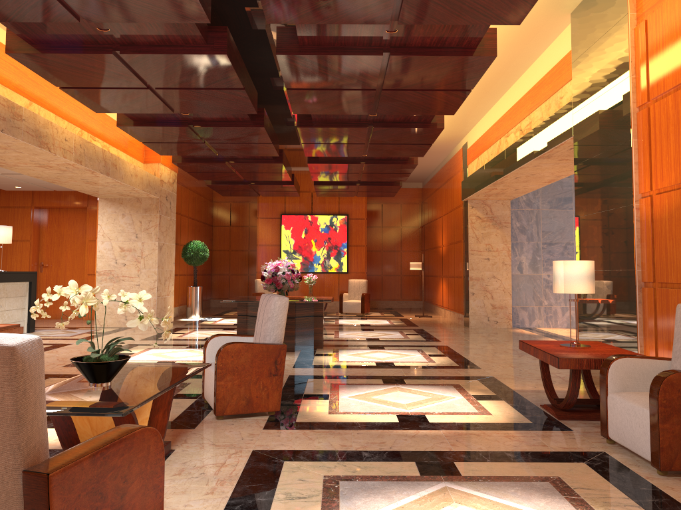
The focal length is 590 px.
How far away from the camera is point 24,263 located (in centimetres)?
1386

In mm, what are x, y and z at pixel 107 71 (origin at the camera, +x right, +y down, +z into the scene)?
(-2477, -1703, 6261)

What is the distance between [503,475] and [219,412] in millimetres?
2222

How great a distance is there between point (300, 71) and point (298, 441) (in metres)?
3.82

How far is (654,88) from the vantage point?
5.11m

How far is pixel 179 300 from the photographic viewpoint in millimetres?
15470

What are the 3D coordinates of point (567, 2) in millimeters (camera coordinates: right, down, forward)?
(2534, -2553, 6576)

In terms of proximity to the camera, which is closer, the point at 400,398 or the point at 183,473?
the point at 183,473

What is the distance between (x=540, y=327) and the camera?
12.6 meters

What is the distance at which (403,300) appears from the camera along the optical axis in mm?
19399

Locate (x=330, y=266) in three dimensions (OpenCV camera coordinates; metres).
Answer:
(-0.28, 1.03, 17.20)

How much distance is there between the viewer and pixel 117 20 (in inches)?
196

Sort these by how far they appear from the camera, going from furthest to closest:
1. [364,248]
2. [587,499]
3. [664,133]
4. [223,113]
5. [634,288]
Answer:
[364,248], [223,113], [634,288], [664,133], [587,499]

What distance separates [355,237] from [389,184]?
10.8 ft

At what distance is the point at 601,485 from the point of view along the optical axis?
3225mm

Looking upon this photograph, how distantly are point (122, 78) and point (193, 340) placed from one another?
4.90 metres

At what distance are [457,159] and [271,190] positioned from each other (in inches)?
190

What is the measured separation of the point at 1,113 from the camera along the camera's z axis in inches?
265

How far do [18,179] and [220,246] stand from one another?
8449mm

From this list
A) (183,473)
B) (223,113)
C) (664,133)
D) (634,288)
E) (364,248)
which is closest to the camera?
(183,473)

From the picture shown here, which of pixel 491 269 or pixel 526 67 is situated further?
pixel 491 269

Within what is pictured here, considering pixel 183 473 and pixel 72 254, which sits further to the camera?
pixel 72 254

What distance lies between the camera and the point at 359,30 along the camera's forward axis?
17.7 feet
